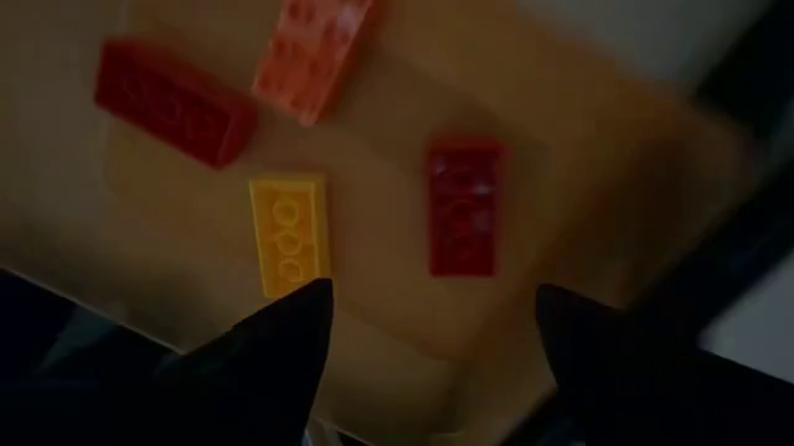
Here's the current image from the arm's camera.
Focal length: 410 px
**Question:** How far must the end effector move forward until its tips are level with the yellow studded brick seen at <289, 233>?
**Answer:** Roughly 9.0 cm.

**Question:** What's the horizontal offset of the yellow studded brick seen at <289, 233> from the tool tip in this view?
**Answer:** Maybe 6.6 cm left.

